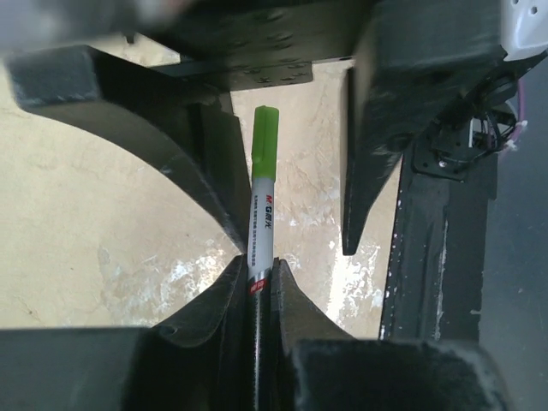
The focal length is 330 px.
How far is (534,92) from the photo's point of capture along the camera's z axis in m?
0.47

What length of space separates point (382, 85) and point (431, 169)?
0.40 m

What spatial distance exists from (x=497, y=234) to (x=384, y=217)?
0.14 meters

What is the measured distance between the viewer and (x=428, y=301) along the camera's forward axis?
15.25 inches

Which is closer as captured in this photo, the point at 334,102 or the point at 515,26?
the point at 515,26

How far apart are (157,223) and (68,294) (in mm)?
123

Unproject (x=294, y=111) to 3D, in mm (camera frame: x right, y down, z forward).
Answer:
(21, -130, 450)

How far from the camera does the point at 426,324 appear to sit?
1.248 ft

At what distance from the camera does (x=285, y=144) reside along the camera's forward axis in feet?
1.43

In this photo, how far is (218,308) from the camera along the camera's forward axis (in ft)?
0.29

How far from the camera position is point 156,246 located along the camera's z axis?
0.39 metres

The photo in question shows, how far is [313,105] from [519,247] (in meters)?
0.32

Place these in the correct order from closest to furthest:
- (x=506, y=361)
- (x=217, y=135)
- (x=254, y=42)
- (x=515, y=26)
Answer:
1. (x=254, y=42)
2. (x=217, y=135)
3. (x=515, y=26)
4. (x=506, y=361)

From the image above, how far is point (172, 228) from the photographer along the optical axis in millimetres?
399

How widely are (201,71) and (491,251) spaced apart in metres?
0.42

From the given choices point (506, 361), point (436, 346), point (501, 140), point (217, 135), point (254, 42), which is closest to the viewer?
point (436, 346)

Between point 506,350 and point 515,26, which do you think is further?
point 506,350

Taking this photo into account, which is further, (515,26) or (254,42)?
(515,26)

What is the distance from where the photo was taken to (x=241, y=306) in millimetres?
108

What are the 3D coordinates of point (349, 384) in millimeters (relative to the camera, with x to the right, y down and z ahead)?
(7, 18, 34)

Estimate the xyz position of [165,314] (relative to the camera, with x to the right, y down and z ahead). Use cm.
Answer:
(-12.8, 11.9, 37.2)

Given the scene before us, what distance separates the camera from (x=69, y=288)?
0.37 metres

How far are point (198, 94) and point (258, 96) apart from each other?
357mm
